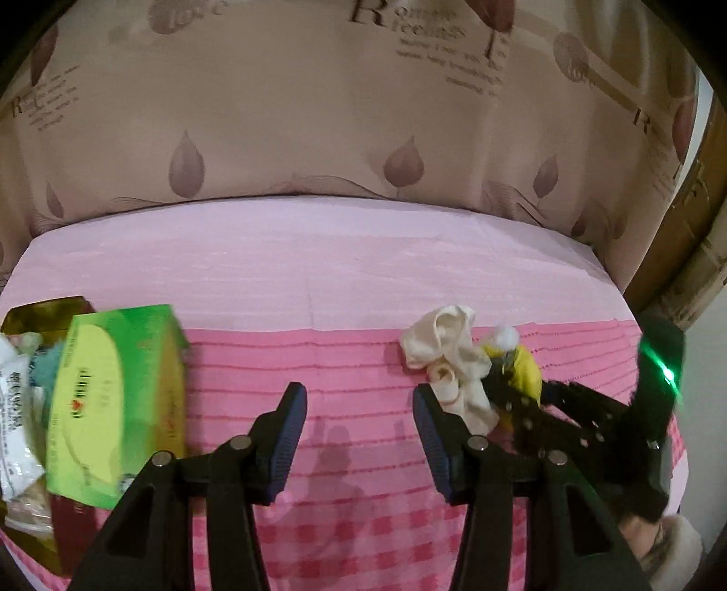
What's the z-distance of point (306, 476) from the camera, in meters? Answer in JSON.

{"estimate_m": 0.156}

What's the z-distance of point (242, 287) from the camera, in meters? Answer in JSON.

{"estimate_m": 0.241}

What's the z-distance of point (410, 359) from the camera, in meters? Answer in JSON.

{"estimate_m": 0.200}

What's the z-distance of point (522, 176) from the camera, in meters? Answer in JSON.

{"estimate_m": 0.343}

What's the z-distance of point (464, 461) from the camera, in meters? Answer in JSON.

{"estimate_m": 0.070}

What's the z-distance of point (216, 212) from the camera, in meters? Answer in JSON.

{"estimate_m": 0.300}

